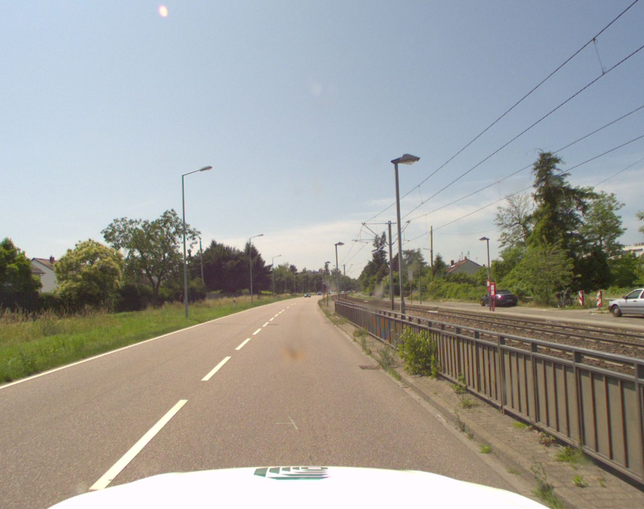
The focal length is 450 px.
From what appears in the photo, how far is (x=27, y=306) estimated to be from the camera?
27885 mm

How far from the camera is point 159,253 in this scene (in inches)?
1702

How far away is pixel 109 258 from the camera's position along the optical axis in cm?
3019

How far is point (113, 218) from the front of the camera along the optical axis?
44.4 meters

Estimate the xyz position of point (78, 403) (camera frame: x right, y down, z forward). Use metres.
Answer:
(-3.45, 2.08, 5.99)

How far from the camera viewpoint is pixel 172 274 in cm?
4720

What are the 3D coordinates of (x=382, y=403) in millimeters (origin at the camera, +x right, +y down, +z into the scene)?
(804, 2023, 6173)

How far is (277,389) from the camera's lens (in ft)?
22.7

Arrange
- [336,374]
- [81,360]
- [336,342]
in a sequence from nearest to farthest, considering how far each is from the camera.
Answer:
[336,374]
[81,360]
[336,342]

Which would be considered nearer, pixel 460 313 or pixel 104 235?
pixel 460 313

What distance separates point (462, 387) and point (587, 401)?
255cm

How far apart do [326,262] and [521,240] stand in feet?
94.4

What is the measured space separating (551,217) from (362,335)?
48.9 meters

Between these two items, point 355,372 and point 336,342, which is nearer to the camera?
point 355,372

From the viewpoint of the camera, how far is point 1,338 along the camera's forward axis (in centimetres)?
1377

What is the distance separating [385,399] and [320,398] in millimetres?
907

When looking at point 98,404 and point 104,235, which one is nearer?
point 98,404

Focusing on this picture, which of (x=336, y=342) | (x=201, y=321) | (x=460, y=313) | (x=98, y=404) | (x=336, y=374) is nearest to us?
(x=98, y=404)

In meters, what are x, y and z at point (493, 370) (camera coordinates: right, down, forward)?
(2.05, 1.40, 5.62)

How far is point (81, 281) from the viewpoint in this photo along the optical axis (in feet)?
94.1

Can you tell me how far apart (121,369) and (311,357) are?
4182 mm

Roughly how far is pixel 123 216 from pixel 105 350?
3530 centimetres

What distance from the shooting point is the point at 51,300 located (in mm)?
31080
